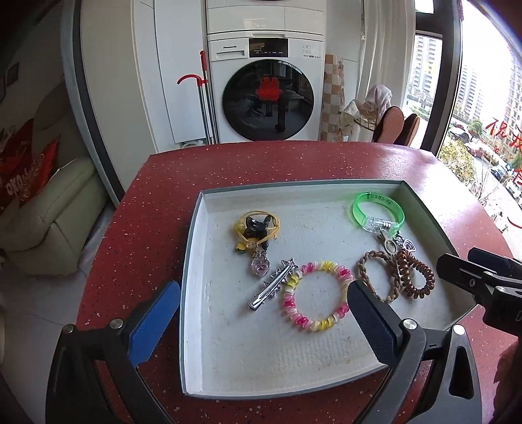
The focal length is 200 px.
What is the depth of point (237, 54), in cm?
72.1
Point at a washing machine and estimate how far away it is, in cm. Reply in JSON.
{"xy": [267, 65], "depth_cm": 78.1}
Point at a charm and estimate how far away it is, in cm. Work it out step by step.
Position in the image: (260, 265)
Edge pixels: (257, 276), (264, 249)
Apparent size = sqrt((264 - 257)**2 + (276 - 249)**2) = 28 px
Real size ~ 2.8 cm
Distance from the camera = focal length * real size / apparent size = 200 * 2.8 / 28 = 20.0 cm
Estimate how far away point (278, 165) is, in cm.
33.2
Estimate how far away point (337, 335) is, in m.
0.144
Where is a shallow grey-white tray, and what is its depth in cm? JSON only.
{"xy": [236, 352], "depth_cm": 14.0}
